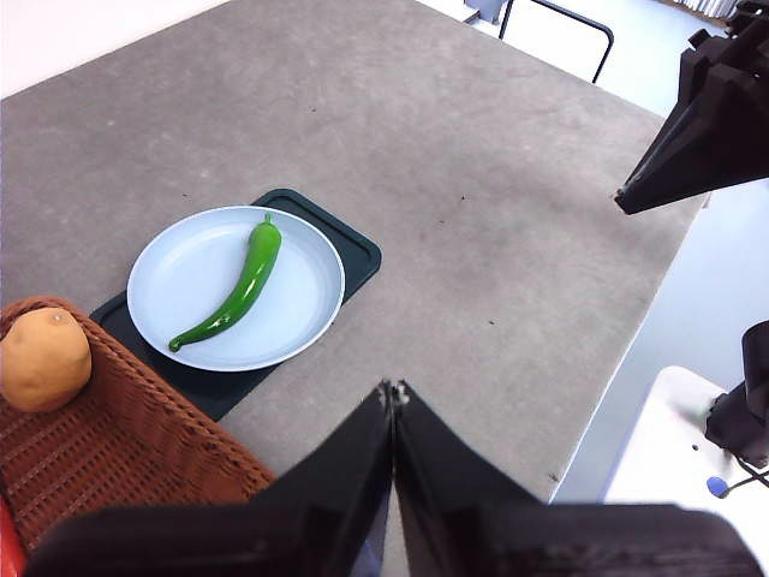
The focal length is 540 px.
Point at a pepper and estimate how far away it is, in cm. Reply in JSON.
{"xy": [231, 299], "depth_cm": 52.3}
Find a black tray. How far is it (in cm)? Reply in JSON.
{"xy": [350, 247], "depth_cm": 60.0}
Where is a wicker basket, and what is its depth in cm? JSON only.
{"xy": [121, 446], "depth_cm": 43.5}
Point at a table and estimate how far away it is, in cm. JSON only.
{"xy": [481, 180], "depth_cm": 70.0}
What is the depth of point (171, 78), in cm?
74.1
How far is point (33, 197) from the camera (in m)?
0.591
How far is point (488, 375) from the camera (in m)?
0.527
